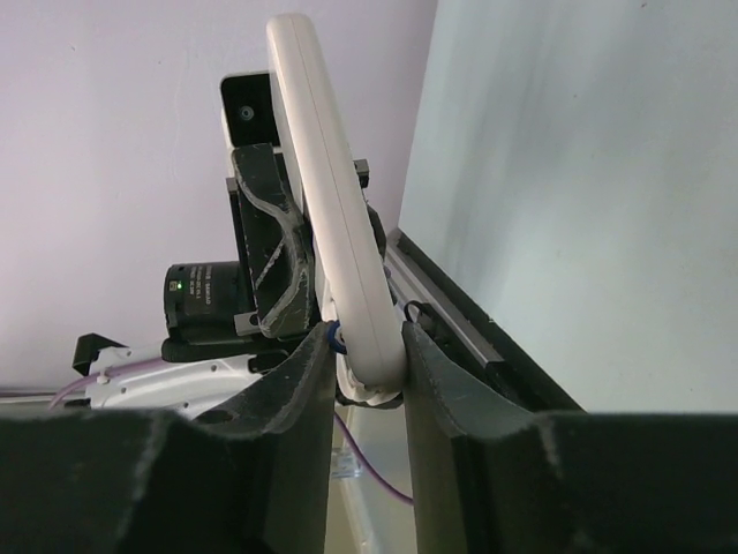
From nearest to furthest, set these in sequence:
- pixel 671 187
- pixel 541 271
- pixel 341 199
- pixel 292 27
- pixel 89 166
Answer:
pixel 341 199, pixel 292 27, pixel 671 187, pixel 541 271, pixel 89 166

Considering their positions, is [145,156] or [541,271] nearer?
[541,271]

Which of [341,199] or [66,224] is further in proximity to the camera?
[66,224]

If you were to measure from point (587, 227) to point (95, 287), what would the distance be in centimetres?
68.0

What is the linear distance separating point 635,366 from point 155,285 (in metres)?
0.659

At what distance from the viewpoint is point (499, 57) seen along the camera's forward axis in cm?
45.3

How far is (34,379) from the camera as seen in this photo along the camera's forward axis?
0.718 meters

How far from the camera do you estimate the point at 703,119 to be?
0.255m

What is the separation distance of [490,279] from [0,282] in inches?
26.82

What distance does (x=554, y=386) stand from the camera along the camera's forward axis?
37.4 cm

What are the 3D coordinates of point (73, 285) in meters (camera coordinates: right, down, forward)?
(-0.452, 0.008, 0.671)

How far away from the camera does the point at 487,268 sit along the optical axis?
471 millimetres

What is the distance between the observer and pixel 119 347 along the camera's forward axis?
0.433m

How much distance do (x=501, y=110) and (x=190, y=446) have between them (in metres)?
0.472

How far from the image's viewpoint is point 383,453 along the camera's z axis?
30.13 inches

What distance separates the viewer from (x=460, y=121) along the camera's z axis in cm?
52.8

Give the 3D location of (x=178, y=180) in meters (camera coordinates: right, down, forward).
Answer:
(-0.282, -0.143, 0.645)

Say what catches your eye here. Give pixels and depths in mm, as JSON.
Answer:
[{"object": "blue battery", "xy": [336, 337], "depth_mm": 128}]
